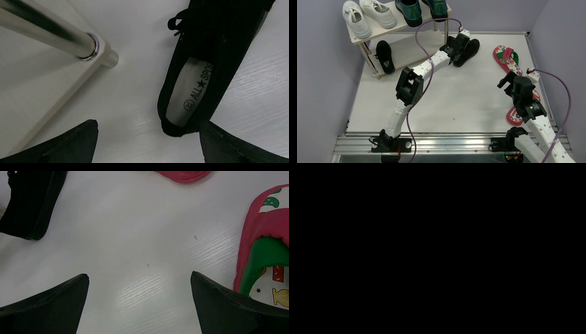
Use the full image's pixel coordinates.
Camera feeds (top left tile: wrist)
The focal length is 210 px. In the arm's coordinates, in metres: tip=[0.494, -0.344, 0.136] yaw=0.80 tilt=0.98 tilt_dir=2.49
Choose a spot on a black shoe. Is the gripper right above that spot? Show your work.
Black shoe: at (222, 44)
Going straight down, the gripper lands at: (161, 119)
Error right in the image: about 0.060 m
Error up in the image: about 0.068 m
Image right, in the arm's axes = (cos(yaw), sin(yaw)) = (cos(0.80), sin(0.80)) = (0.697, 0.717)
Image up, in the arm's axes = (-sin(yaw), cos(yaw)) = (-0.717, 0.697)
Move = error right * image right + error up * image up = 0.060 * (0.697, 0.717) + 0.068 * (-0.717, 0.697) = (-0.007, 0.090) m
Goal = tip + move = (0.494, -0.344) + (-0.007, 0.090) = (0.487, -0.254) m
Distance to move = sqrt((-0.007)^2 + 0.090^2) = 0.090 m
Lined up (within 0.02 m)? 0.090 >= 0.02, so no
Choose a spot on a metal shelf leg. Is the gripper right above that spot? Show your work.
Metal shelf leg: at (45, 25)
Going straight down, the gripper lands at: (161, 119)
Error right in the image: about -0.067 m
Error up in the image: about 0.067 m
Image right, in the arm's axes = (cos(yaw), sin(yaw)) = (cos(0.80), sin(0.80)) = (0.697, 0.717)
Image up, in the arm's axes = (-sin(yaw), cos(yaw)) = (-0.717, 0.697)
Move = error right * image right + error up * image up = -0.067 * (0.697, 0.717) + 0.067 * (-0.717, 0.697) = (-0.095, -0.001) m
Goal = tip + move = (0.494, -0.344) + (-0.095, -0.001) = (0.399, -0.345) m
Distance to move = sqrt((-0.095)^2 + (-0.001)^2) = 0.095 m
Lined up (within 0.02 m)? 0.095 >= 0.02, so no
